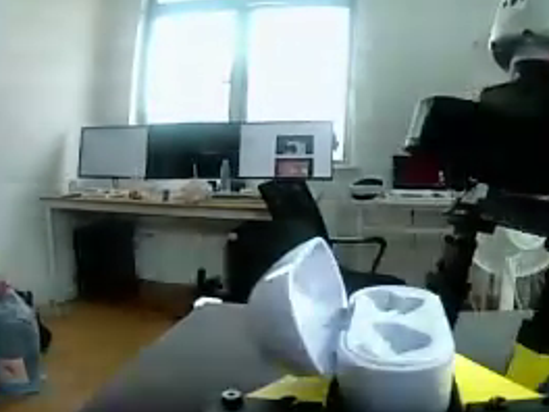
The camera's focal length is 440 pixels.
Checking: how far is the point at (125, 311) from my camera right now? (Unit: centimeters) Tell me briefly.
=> The estimated depth of the point at (125, 311) from the camera is 268.1 centimeters.
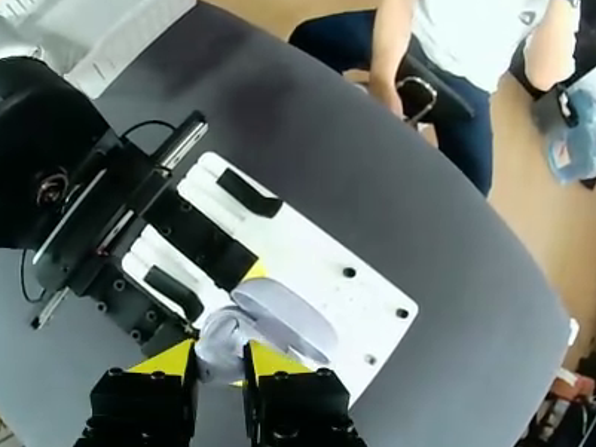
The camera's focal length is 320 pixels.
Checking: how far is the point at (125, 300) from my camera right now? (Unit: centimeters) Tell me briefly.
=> The estimated depth of the point at (125, 300) from the camera is 12.2 centimeters.
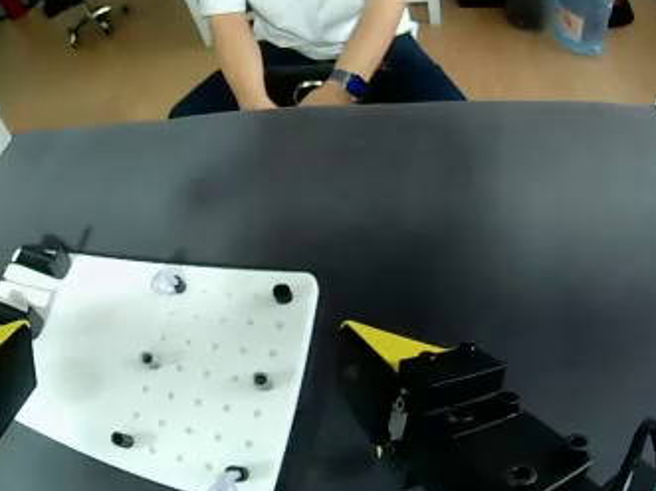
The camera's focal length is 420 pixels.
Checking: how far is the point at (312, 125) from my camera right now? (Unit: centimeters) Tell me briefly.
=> The estimated depth of the point at (312, 125) from the camera is 38.0 centimeters.
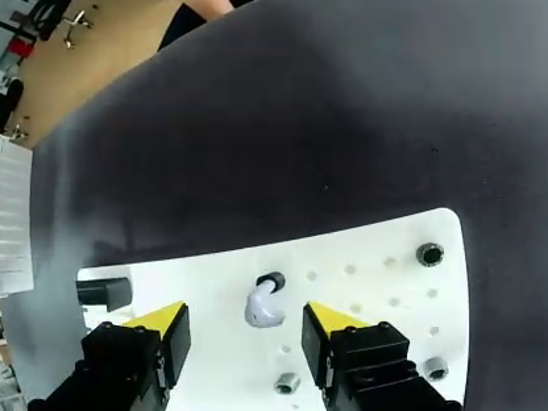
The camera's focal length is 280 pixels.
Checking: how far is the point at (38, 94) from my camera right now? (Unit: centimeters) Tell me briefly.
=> The estimated depth of the point at (38, 94) from the camera is 201.6 centimeters.
